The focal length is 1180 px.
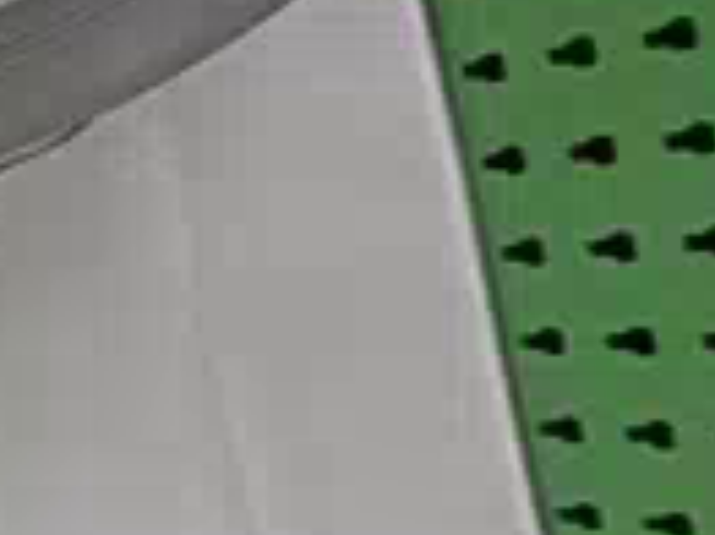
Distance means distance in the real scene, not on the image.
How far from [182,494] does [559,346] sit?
10.03 inches

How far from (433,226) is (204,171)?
0.173 m

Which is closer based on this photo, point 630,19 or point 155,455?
point 155,455

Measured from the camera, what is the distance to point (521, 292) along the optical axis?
2.135 feet

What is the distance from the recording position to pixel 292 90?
1.757 ft

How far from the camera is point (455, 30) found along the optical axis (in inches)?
24.45

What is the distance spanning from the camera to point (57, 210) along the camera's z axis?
42.4cm

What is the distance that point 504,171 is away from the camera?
25.20 inches

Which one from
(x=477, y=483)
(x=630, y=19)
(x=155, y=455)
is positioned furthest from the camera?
(x=477, y=483)

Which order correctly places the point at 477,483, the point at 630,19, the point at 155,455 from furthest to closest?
the point at 477,483, the point at 630,19, the point at 155,455

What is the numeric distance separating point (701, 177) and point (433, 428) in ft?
0.586

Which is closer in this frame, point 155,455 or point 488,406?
point 155,455

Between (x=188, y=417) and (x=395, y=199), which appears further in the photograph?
(x=395, y=199)

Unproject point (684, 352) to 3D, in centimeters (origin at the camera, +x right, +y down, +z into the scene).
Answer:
(15.8, 4.0, 60.9)

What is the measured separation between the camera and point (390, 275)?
591 millimetres

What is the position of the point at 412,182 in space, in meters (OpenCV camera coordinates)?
(0.026, -0.044, 0.611)

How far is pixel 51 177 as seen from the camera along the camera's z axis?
1.381 ft

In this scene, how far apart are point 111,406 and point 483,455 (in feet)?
0.864

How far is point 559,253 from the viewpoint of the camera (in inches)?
24.85

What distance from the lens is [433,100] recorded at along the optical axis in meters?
0.629

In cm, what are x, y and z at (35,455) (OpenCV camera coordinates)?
(-11.5, 6.7, 41.7)

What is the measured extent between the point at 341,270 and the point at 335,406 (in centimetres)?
6.3

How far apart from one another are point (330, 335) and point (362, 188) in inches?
2.94
